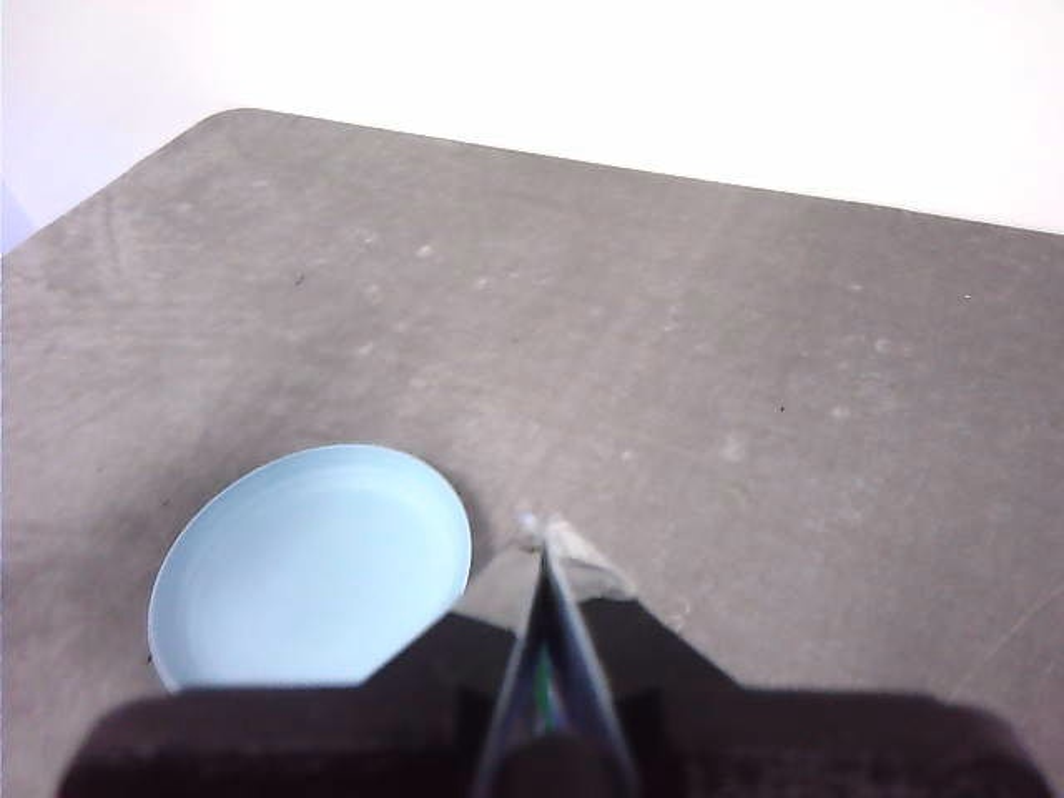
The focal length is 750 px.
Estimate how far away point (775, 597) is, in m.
0.455
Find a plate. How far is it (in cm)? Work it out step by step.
Pixel: (310, 566)
Edges: (158, 570), (470, 561)
Size in the image = sqrt((470 - 158)^2 + (570 - 561)^2) = 312 px
True size ≈ 19.9 cm
Depth = focal length * true size / size in the image = 750 * 19.9 / 312 = 47.8 cm
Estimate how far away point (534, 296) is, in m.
0.668
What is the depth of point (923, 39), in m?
0.606
